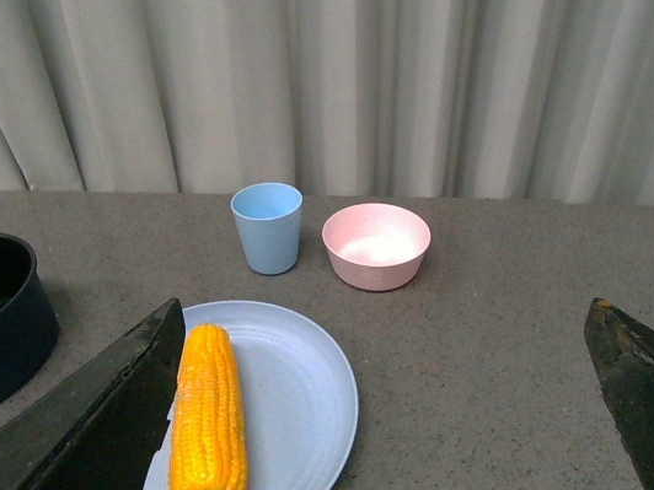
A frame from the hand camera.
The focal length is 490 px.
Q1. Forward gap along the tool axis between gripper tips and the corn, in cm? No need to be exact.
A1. 12 centimetres

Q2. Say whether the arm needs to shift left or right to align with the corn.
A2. left

